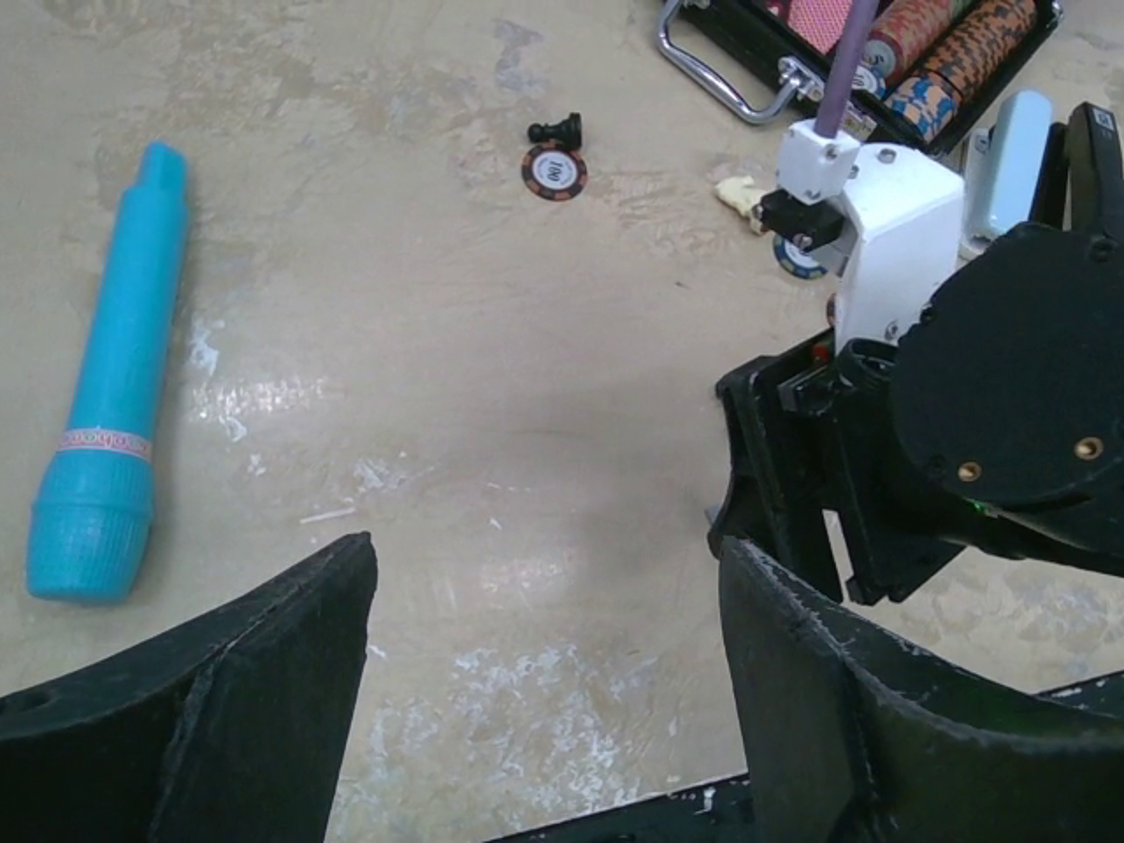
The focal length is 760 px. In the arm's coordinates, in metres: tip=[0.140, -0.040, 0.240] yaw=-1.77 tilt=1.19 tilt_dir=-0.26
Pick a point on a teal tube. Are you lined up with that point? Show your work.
Teal tube: pixel (92, 504)
Spot straight below the gripper: (488, 640)
Gap right in the image ≈ -0.169 m
Gap up in the image ≈ 0.048 m
Image right, in the arm's axes = (cos(yaw), sin(yaw)) = (cos(-1.77), sin(-1.77)) = (-0.198, -0.980)
Image up, in the arm's axes = (-sin(yaw), cos(yaw)) = (0.980, -0.198)
Move = gap right × image right + gap up × image up = -0.169 × (-0.198, -0.980) + 0.048 × (0.980, -0.198) = (0.081, 0.156) m
New position = tip + move = (0.140, -0.040) + (0.081, 0.156) = (0.221, 0.116) m
Length of the move = √(0.081² + 0.156²) = 0.176 m
Lined up (within 0.02 m)? 0.176 ≥ 0.02, so no
